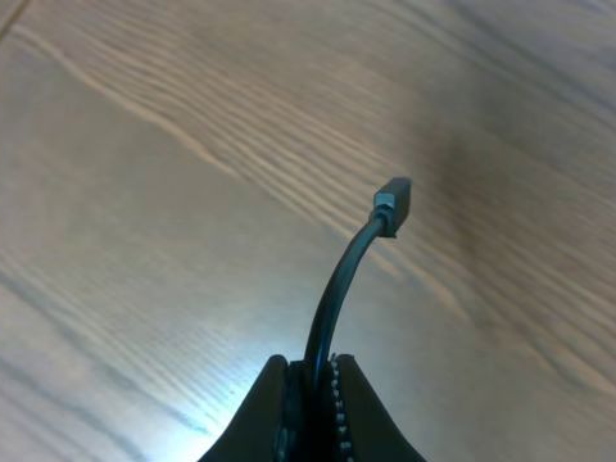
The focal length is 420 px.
depth to pixel 326,234 (m) = 0.349
lens-to-pixel 474,213 distance (m) = 0.337
viewer distance to pixel 186,280 (m) = 0.357
lens-to-pixel 175,440 distance (m) = 0.336
pixel 10,404 distance to camera (m) = 0.358
depth reading for pixel 524,109 (m) = 0.345
